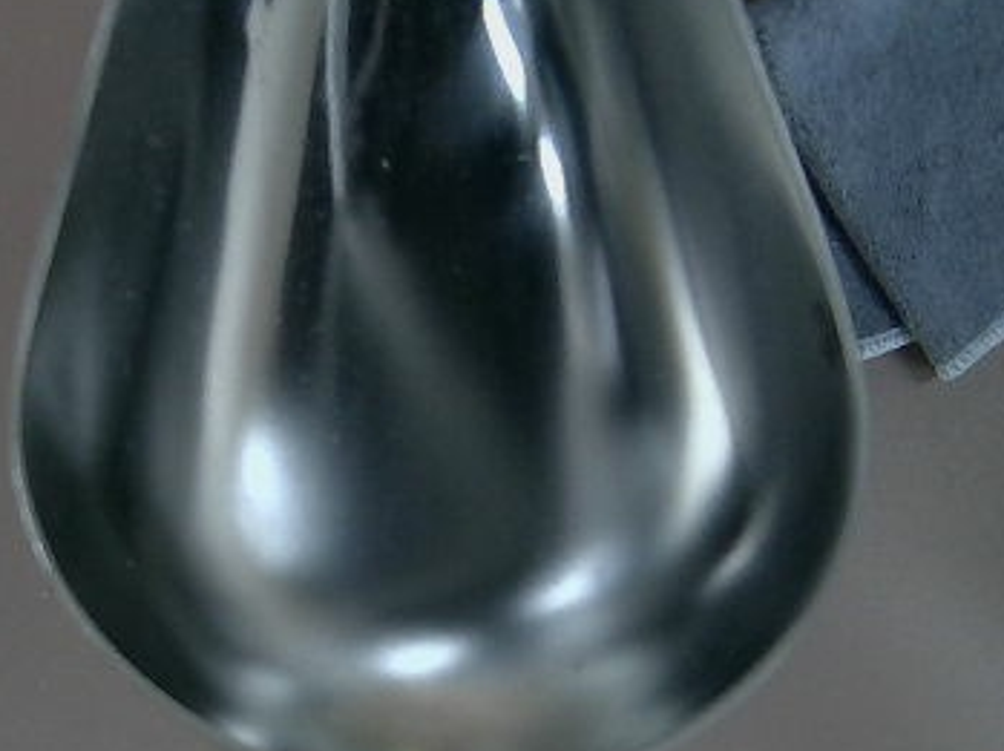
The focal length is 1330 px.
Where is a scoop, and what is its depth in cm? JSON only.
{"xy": [438, 381], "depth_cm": 12.1}
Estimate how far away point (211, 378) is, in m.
0.126
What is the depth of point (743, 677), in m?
0.137
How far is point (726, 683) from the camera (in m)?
0.135
